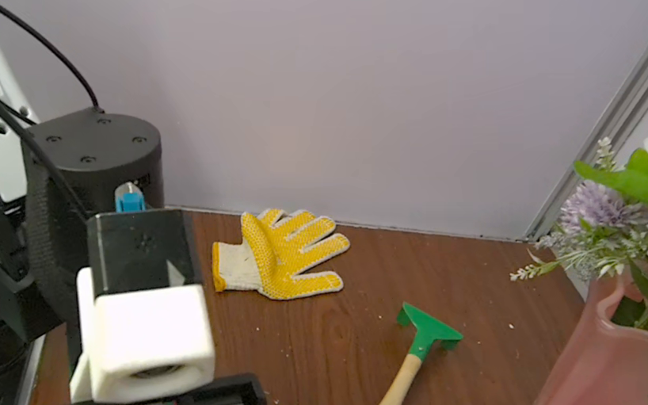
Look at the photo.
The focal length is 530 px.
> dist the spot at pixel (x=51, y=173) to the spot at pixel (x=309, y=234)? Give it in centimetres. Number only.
55.1
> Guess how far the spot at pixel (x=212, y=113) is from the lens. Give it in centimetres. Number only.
70.2
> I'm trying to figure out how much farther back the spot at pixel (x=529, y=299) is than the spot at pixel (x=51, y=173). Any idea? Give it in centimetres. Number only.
58.8
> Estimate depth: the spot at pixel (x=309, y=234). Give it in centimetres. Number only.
76.5
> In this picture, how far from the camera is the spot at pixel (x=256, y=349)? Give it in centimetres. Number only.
59.5
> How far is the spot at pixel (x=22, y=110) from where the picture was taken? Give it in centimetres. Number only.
31.7
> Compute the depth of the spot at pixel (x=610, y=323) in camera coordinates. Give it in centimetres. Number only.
43.5
